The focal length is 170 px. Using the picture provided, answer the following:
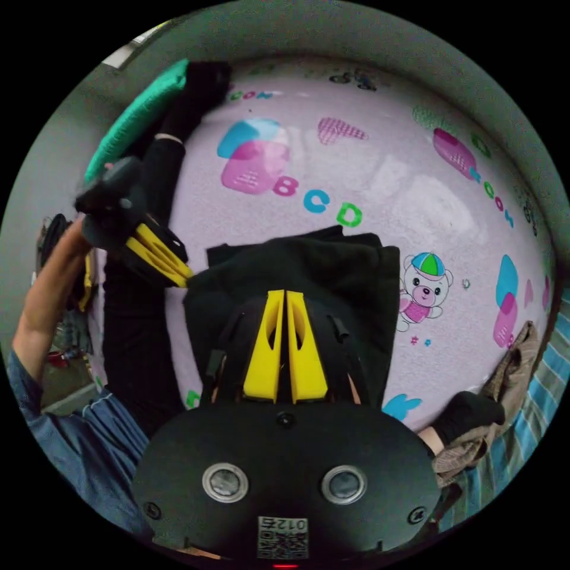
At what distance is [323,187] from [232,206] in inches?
6.27

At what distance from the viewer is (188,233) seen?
288 millimetres

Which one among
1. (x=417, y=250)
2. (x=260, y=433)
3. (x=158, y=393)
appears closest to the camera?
(x=260, y=433)

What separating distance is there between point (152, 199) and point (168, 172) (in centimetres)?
7.7

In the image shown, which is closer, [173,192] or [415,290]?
[415,290]

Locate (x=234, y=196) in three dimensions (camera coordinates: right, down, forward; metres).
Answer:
(-0.093, -0.167, 0.261)

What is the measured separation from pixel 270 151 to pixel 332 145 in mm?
113

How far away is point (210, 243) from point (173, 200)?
0.550ft

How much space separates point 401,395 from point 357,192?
0.370 metres

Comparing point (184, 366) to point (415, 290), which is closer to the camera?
point (415, 290)

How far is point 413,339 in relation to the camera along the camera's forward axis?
0.221 m

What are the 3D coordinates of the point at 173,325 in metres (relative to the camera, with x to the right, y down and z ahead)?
(-0.253, 0.078, 0.315)

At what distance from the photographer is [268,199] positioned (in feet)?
0.820

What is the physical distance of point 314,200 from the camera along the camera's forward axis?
23.5 centimetres

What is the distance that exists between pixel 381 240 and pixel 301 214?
0.425 feet

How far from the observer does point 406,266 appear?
0.705ft

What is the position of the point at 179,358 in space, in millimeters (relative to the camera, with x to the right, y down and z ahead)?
(-253, 160, 323)

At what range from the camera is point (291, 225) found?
9.72 inches

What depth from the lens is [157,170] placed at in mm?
225

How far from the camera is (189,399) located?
0.338 metres

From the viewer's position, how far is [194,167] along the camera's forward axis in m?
0.276

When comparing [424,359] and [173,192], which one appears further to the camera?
[173,192]

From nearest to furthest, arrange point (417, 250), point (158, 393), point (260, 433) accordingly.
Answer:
1. point (260, 433)
2. point (417, 250)
3. point (158, 393)
